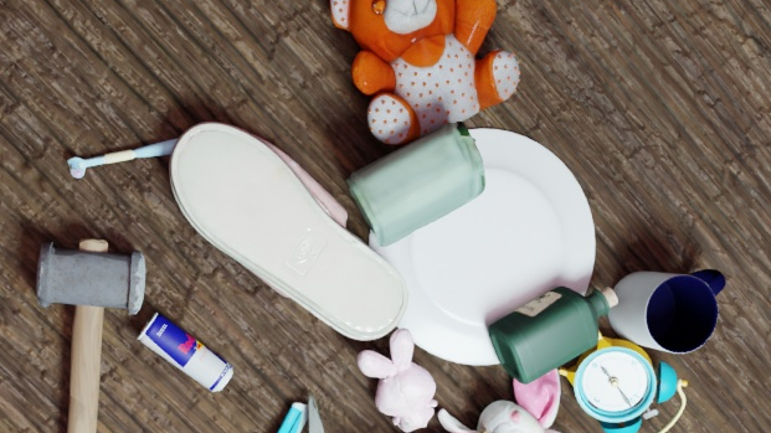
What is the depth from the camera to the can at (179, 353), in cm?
110.8
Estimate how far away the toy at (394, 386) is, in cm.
114.3
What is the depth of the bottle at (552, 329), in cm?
115.9
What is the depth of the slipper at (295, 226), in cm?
110.4
